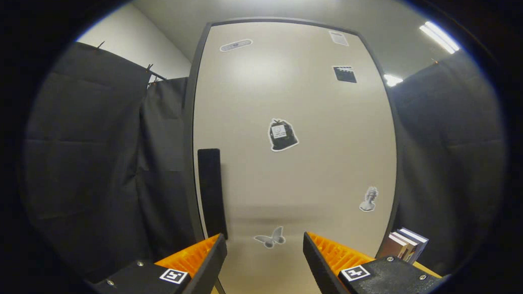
The cabinet door seen at (291, 103) to the dark bag-shaped sticker seen at (283, 135), how far (metres)? Just the number.
0.060
In the real world, how wide is the dark bag-shaped sticker seen at (283, 135) (metres)? Just the number.
0.038
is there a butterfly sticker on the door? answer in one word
yes
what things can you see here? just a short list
pale door, dark handle, stickers, black curtains, books, gripper fingers
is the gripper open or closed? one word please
open
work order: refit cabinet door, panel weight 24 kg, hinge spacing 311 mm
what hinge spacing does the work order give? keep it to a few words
311 mm
If I'm looking through this camera, how far away is the dark bag-shaped sticker seen at (283, 135) (metres)? Just the number.
0.240
